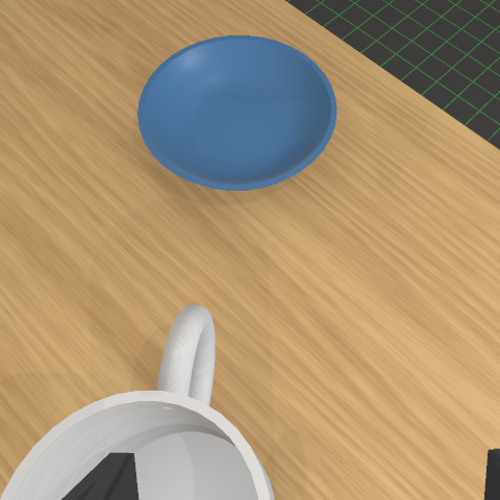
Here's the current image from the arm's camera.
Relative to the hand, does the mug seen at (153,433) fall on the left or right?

Left

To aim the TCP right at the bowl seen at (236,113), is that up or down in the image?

Up

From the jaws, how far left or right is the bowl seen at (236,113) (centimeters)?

4.0 centimeters left

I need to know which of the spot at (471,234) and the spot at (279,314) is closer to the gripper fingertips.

The spot at (279,314)

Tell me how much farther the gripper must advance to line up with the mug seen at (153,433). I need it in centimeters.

7.9 centimeters

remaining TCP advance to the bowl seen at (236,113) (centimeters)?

19.8 centimeters

